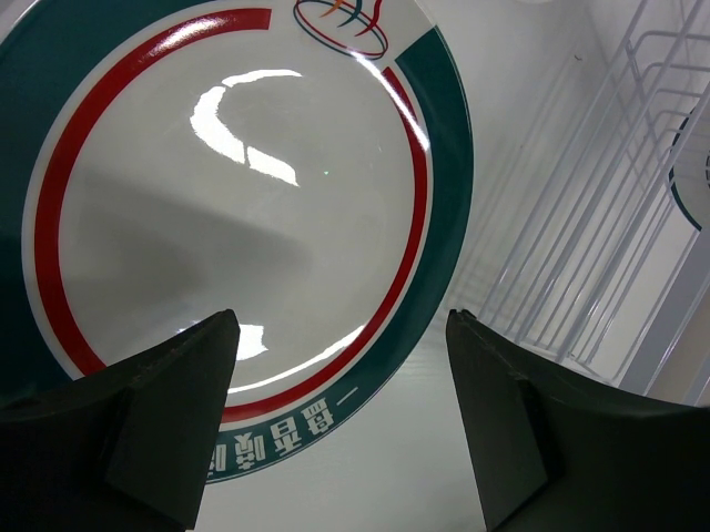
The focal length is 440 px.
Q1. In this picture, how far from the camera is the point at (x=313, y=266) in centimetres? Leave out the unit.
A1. 19.2

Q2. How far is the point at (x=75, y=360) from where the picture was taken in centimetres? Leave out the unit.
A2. 13.7

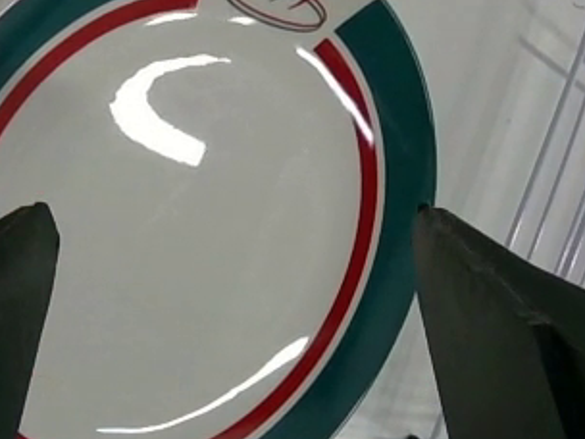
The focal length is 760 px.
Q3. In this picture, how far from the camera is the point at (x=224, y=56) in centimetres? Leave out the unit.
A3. 23.2

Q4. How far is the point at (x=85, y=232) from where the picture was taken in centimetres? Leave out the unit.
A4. 21.9

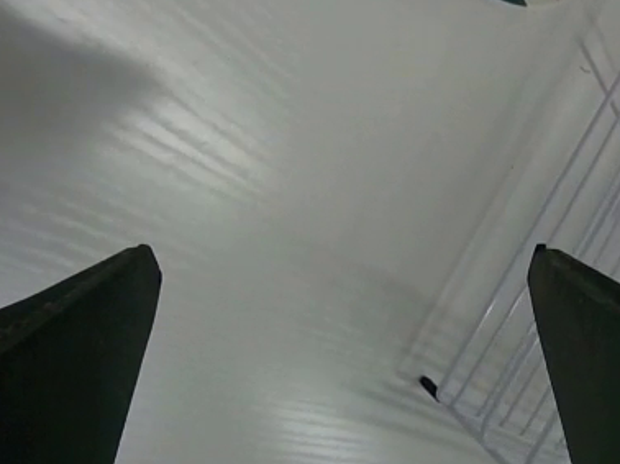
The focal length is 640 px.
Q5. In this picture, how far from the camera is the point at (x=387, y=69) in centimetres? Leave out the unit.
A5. 23.7

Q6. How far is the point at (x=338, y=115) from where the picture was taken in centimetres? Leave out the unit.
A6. 22.8

